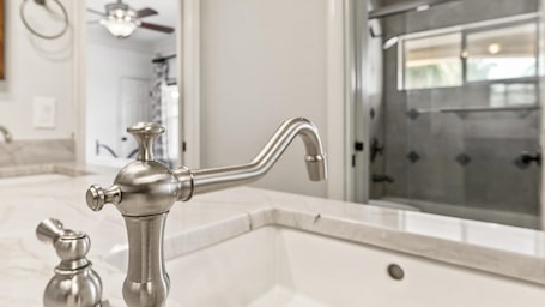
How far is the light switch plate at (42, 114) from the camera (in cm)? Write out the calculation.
Opposite edges: (43, 96), (43, 129)
Actual size ≈ 12.4 cm
Size in the image = 129 - 96 = 33 px
Focal length ≈ 350 px
Distance from the camera = focal length * actual size / size in the image = 350 * 12.4 / 33 = 131.5 cm
